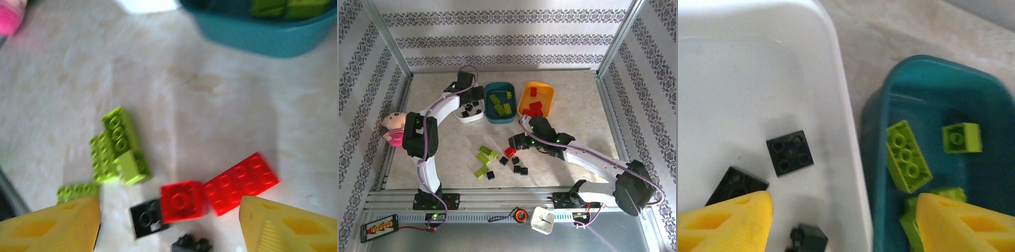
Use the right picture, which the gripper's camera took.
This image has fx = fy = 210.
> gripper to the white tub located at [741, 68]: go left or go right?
Left
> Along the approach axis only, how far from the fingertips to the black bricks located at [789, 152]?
About 7.3 cm
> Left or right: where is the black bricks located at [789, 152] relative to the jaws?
Left
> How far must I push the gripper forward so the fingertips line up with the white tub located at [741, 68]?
About 11.8 cm
